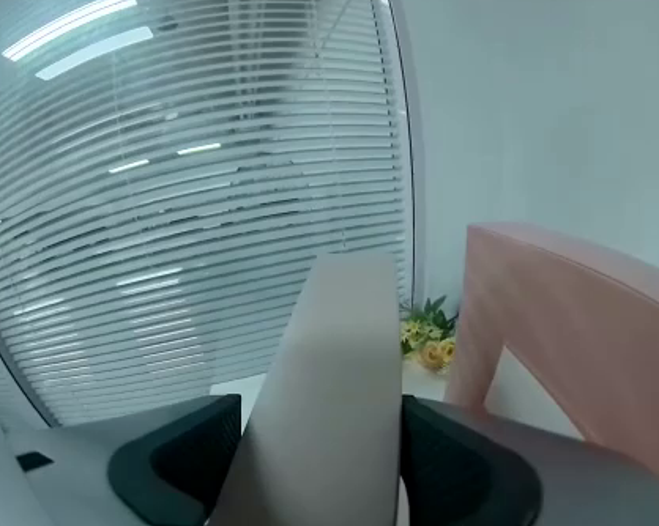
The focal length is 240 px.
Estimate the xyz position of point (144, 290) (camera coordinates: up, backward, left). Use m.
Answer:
(-0.048, -0.384, 0.355)

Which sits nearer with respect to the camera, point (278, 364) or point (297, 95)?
point (278, 364)

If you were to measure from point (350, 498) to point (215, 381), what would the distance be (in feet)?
1.721

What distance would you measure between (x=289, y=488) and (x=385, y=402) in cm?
4.5

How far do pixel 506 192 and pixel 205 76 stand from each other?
719mm

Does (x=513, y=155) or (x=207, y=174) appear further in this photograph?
(x=513, y=155)

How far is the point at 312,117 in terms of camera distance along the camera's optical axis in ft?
1.364

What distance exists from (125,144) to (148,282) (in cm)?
25.6

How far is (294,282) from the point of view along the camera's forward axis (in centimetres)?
48.1

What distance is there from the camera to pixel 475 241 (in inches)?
6.55

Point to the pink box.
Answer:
[632,366]

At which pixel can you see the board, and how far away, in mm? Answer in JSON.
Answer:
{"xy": [333, 350], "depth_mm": 98}

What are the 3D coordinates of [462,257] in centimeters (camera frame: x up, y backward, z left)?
(1.7, -55.1, -32.9)

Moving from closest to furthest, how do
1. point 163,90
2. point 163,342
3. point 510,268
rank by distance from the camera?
point 510,268 < point 163,90 < point 163,342

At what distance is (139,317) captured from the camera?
1.279ft

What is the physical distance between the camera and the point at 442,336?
0.405 metres

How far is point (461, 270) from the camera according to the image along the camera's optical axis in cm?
56.0

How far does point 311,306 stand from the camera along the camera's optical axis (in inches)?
4.54

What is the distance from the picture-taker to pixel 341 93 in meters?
0.420
